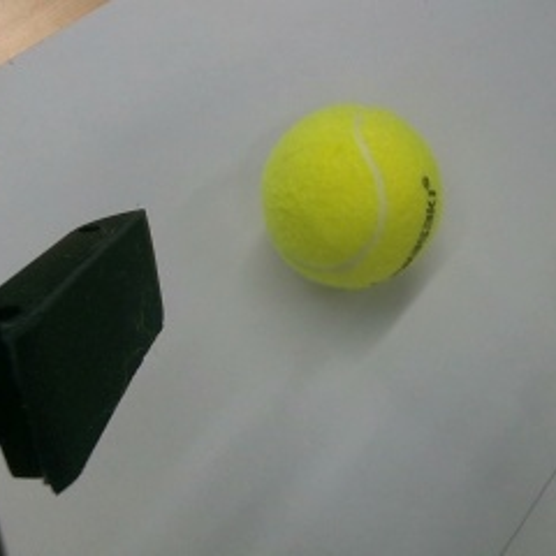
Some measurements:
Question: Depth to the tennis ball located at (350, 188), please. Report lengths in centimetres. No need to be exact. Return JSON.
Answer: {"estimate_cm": 16}

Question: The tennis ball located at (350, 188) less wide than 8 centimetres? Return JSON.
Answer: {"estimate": true}

